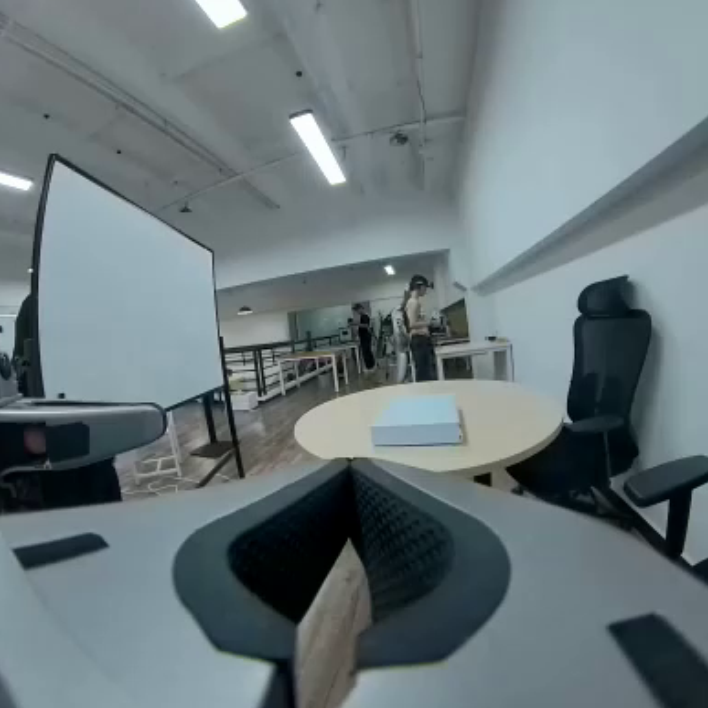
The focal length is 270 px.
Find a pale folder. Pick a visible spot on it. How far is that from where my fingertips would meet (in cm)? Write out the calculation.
Where the fingertips would meet: at (330, 453), depth: about 10.7 cm
Pale folder: at (410, 423), depth: about 69.9 cm
Forward = object depth - fingertip depth = 69.9 - 10.7 = 59.2 cm
Right of the fingertips: about 17.7 cm
Down from the fingertips: about 21.2 cm
Straight-line distance = sqrt(forward^2 + right^2 + down^2) = sqrt(59.2^2 + 17.7^2 + 21.2^2) = 65.3 cm
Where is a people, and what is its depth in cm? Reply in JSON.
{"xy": [416, 311], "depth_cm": 293.9}
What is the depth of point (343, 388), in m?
5.04
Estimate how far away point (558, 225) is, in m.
1.16
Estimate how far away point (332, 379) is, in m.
5.81
